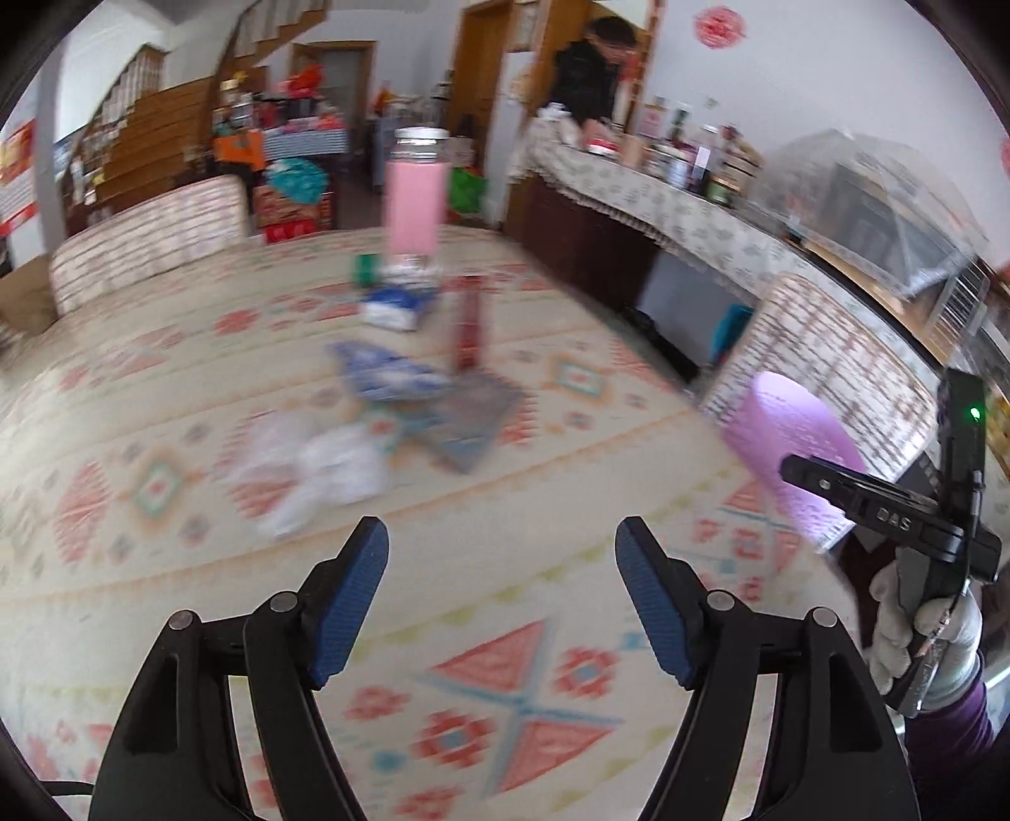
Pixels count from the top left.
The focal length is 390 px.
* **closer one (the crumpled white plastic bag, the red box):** The crumpled white plastic bag.
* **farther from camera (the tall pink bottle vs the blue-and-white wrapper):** The tall pink bottle.
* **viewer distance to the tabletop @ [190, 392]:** 10 inches.
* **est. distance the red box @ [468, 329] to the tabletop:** 10 inches.
